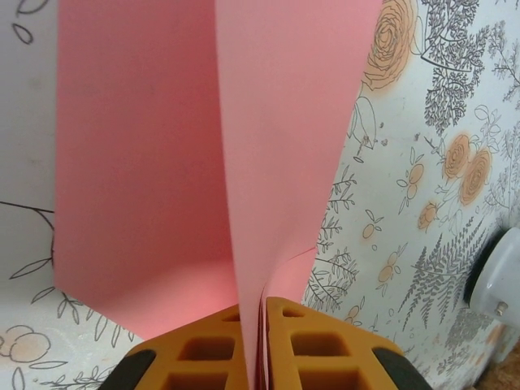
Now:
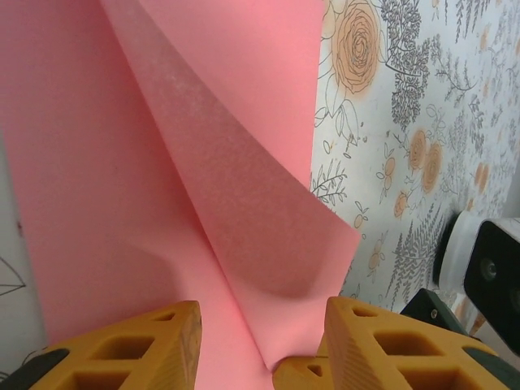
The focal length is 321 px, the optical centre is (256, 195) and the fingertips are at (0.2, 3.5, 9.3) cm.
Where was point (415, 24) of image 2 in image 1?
[469, 9]
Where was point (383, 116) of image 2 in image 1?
[411, 117]
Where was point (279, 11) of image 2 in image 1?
out of view
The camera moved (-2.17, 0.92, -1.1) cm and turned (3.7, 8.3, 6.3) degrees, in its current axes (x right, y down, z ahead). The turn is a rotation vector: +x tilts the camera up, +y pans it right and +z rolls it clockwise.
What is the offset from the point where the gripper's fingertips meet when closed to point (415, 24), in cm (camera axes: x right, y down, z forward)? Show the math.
Match in image 1: (469, 9)
Lens distortion: small
With the camera's turn undone = (469, 9) rotated by (-3.7, -8.3, -6.3) degrees = (384, 31)
Parallax in x = 384 − 415 = -31 px
Pixels from centre = 384 − 256 = 128 px
Depth = (focal length × move right − pixels from centre × move ahead) / parallax = (321 × (-2.17) − 128 × (-1.1)) / (-31) = (-696.57 − (-140.8)) / (-31) = -555.77 / (-31) = 17.9 cm
Right of the camera = (x − centre x) × depth / focal length = (415 − 256) × 17.9 / 321 = 8.9 cm
Down from the camera = (y − centre y) × depth / focal length = (24 − 195) × 17.9 / 321 = -9.5 cm
Offset = (right, down, depth) − fingertips = (8.9, -9.5, 17.9) − (0.2, 3.5, 9.3) = (8.7, -13.0, 8.6) cm
Between the fingers? no
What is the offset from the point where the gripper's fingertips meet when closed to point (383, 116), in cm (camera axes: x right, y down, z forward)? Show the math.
Match in image 1: (411, 117)
Lens distortion: small
With the camera's turn undone = (411, 117) rotated by (-3.7, -8.3, -6.3) degrees = (348, 129)
Parallax in x = 348 − 383 = -35 px
Pixels from centre = 348 − 256 = 92 px
Depth = (focal length × move right − pixels from centre × move ahead) / parallax = (321 × (-2.17) − 92 × (-1.1)) / (-35) = (-696.57 − (-101.2)) / (-35) = -595.37 / (-35) = 17.0 cm
Right of the camera = (x − centre x) × depth / focal length = (383 − 256) × 17.0 / 321 = 6.7 cm
Down from the camera = (y − centre y) × depth / focal length = (116 − 195) × 17.0 / 321 = -4.2 cm
Offset = (right, down, depth) − fingertips = (6.7, -4.2, 17.0) − (0.2, 3.5, 9.3) = (6.5, -7.7, 7.7) cm
Between the fingers? no
